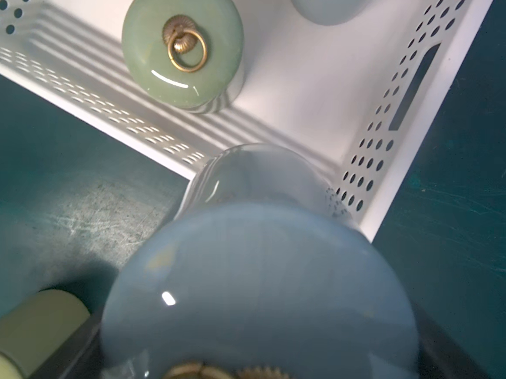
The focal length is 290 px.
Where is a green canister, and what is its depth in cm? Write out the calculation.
Position in the image: (181, 27)
Endpoints: (122, 44), (243, 43)
Apparent size = sqrt((243 - 122)^2 + (44 - 43)^2) = 121 px
Actual size ≈ 7.8 cm
Distance = focal length * actual size / apparent size = 290 * 7.8 / 121 = 18.7 cm
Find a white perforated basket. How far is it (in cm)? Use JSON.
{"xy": [344, 92], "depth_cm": 27.4}
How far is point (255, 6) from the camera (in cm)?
27.1
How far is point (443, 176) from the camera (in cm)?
27.5
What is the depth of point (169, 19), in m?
0.18
